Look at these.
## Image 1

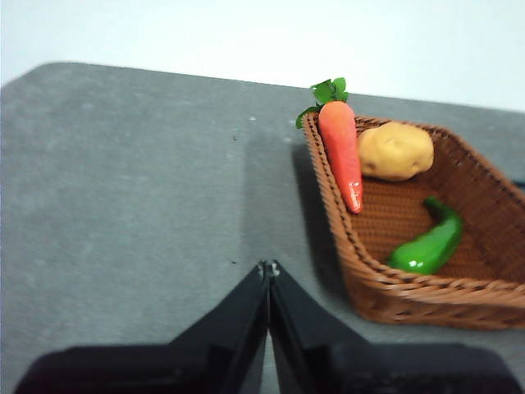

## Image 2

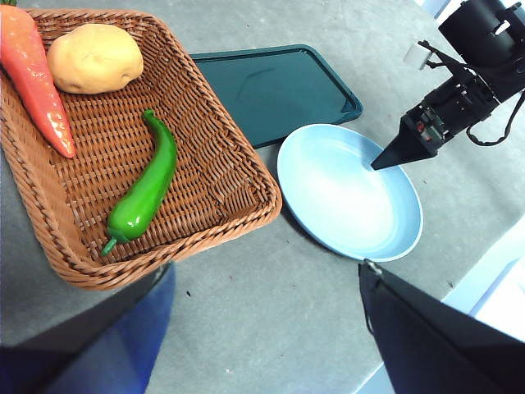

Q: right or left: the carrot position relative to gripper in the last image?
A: left
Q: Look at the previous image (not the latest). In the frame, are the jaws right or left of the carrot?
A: left
